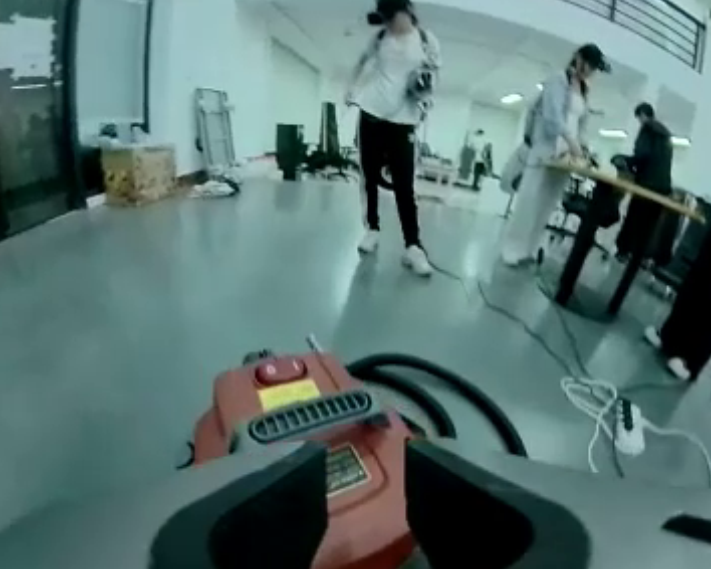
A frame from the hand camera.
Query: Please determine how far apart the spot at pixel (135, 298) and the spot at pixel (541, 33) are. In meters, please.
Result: about 4.650 meters
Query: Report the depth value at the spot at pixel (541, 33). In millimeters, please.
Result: about 2671 millimeters
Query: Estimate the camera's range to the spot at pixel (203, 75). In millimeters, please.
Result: about 2875 millimeters
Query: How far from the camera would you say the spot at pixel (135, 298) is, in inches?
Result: about 45.1 inches
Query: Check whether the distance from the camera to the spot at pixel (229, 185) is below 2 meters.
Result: no
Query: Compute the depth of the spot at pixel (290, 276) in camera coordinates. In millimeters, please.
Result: about 1495 millimeters
